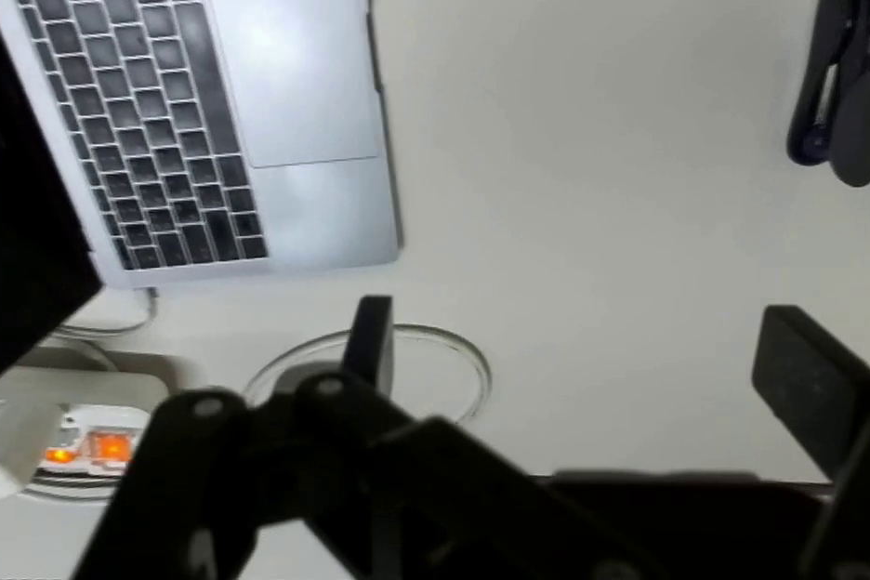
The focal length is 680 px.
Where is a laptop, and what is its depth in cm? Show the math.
Pixel: (181, 16)
Edges: (30, 100), (374, 66)
Apparent size = sqrt((374 - 30)**2 + (100 - 66)**2) = 346 px
Physical size ~ 21.1 cm
Distance from the camera = focal length * physical size / apparent size = 680 * 21.1 / 346 = 41.5 cm
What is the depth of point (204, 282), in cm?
51.0
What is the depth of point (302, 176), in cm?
46.3
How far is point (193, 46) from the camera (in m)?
0.410
